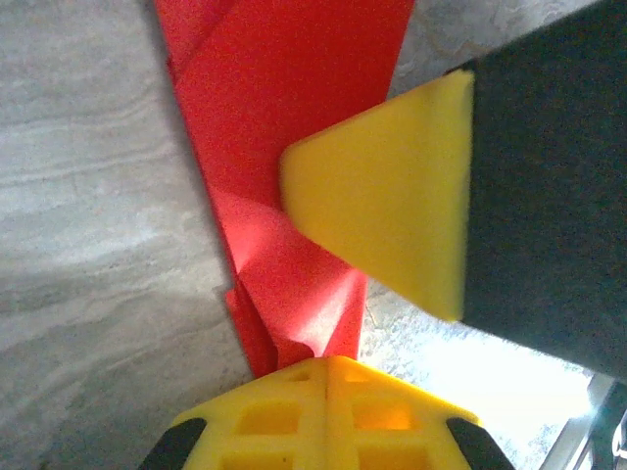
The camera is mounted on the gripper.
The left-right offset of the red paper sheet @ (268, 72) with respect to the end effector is 11 millimetres to the left.
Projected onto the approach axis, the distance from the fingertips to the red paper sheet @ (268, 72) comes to 13 millimetres.
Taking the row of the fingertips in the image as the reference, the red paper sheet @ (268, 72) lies above it.
